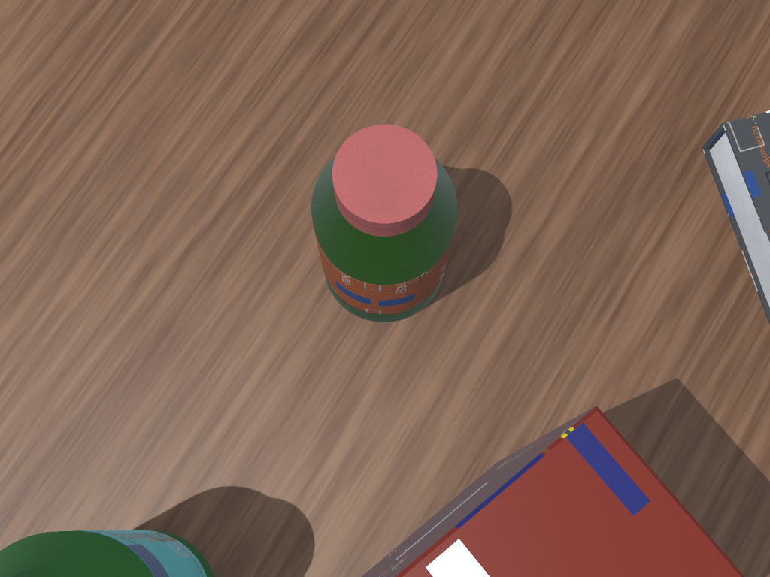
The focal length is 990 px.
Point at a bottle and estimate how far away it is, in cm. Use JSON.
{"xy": [384, 223], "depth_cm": 27.8}
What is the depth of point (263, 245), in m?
0.379
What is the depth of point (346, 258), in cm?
30.3
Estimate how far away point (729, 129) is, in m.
0.364
